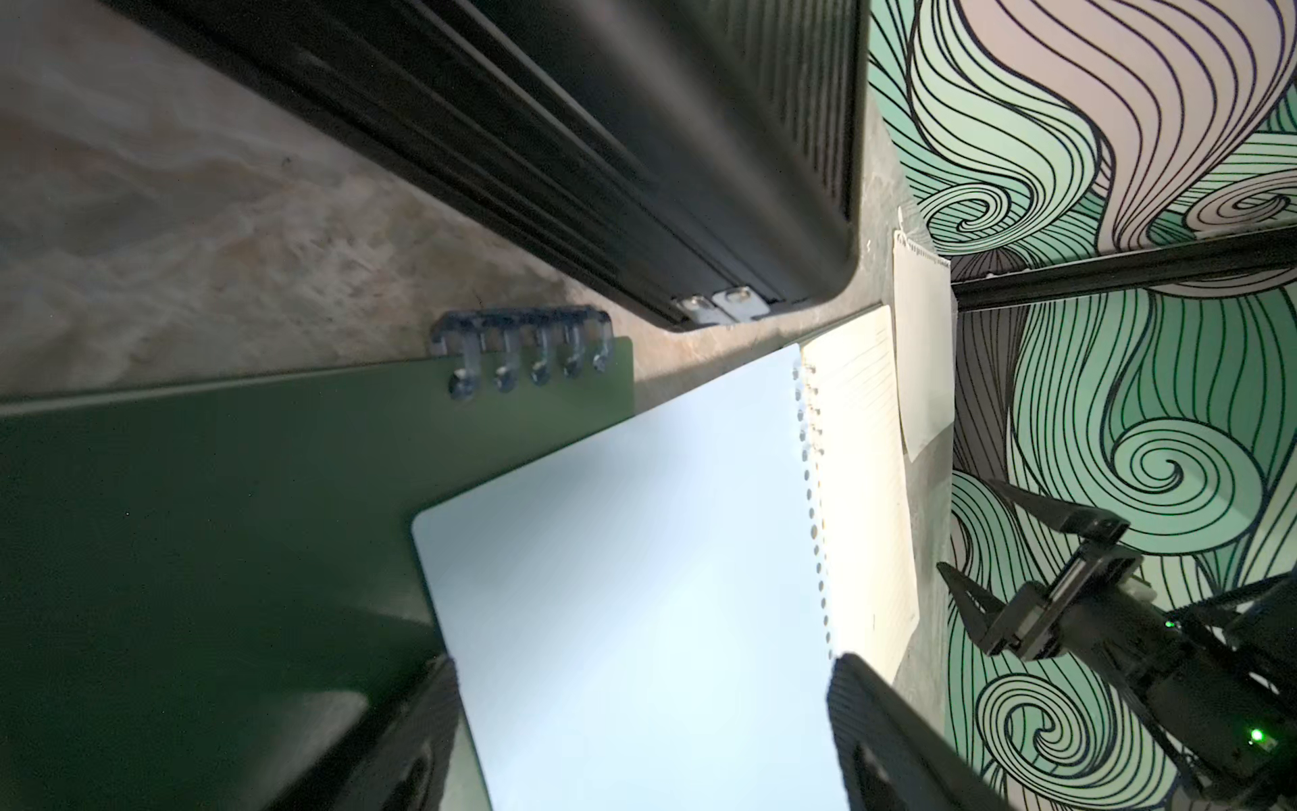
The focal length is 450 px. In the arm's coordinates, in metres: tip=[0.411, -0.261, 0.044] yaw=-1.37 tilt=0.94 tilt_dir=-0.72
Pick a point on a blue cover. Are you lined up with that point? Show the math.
Blue cover: at (631, 561)
Going straight down, the gripper lands at: (558, 629)
Error right in the image ≈ 0.026 m
Error up in the image ≈ 0.011 m
Image right, in the arm's axes = (cos(yaw), sin(yaw)) = (cos(-1.37), sin(-1.37)) = (0.199, -0.980)
Image up, in the arm's axes = (-sin(yaw), cos(yaw)) = (0.980, 0.199)
Move = error right * image right + error up * image up = 0.026 * (0.199, -0.980) + 0.011 * (0.980, 0.199) = (0.016, -0.023) m
New position = tip + move = (0.411, -0.261) + (0.016, -0.023) = (0.427, -0.284) m
Distance to move = sqrt(0.016^2 + (-0.023)^2) = 0.028 m
Lined up (within 0.02 m)? 0.028 >= 0.02, so no
